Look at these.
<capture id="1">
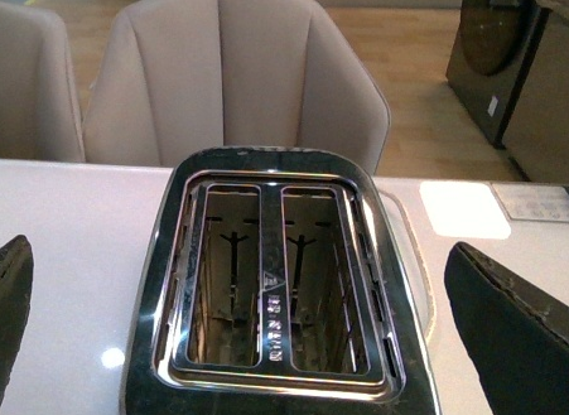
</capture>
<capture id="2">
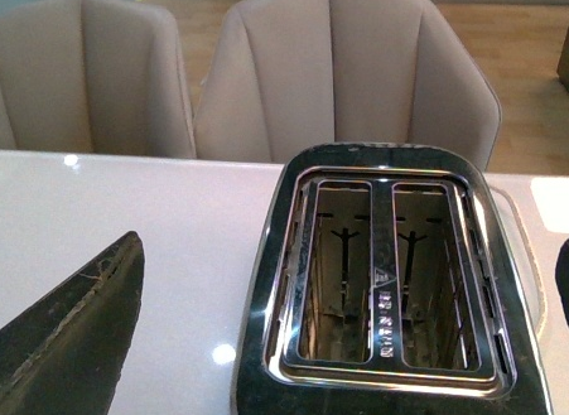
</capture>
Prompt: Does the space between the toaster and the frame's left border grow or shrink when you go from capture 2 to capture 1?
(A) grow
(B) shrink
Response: B

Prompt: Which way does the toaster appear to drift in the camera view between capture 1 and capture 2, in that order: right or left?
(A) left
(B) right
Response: B

